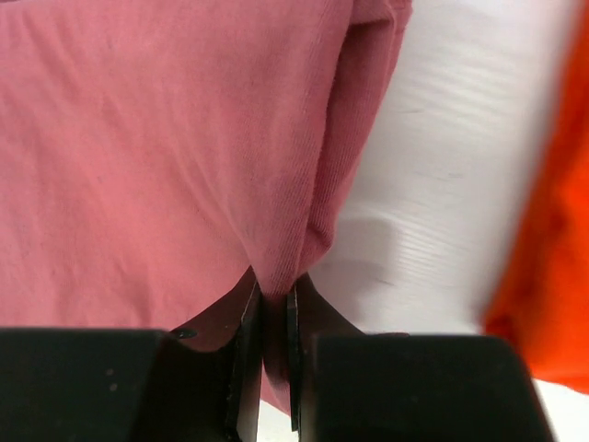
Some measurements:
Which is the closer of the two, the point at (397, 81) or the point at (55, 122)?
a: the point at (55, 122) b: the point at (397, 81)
b
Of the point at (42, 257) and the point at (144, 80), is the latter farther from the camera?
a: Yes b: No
b
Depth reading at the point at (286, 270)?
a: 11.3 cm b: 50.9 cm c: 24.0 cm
a
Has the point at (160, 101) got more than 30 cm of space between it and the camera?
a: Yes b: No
b
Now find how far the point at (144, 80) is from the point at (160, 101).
1.2 cm
